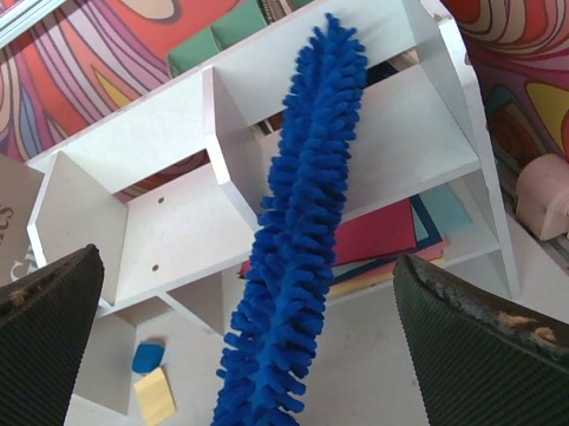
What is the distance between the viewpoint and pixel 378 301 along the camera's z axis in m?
0.623

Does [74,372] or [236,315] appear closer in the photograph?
[74,372]

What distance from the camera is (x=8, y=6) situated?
24.52 inches

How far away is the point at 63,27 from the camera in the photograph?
26.06 inches

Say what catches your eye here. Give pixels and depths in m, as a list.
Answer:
- pink dispenser (553,197): 0.538 m
- bookshelf (171,230): 0.496 m

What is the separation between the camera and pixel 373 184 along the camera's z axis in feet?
1.347

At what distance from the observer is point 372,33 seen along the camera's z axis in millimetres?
431

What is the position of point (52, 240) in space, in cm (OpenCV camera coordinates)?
(-21.7, 2.5, 42.1)

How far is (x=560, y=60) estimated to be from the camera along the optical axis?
45.3 cm

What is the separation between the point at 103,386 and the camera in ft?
2.198

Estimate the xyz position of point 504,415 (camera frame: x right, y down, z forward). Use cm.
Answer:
(4.1, 3.7, 8.9)

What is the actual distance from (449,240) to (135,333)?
540 millimetres

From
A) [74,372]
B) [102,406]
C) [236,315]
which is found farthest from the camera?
[102,406]

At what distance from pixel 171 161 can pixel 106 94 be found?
325 millimetres

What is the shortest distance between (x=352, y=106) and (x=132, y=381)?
574 millimetres

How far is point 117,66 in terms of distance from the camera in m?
0.725

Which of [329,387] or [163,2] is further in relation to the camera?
[163,2]

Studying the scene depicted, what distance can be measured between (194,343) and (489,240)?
451 millimetres
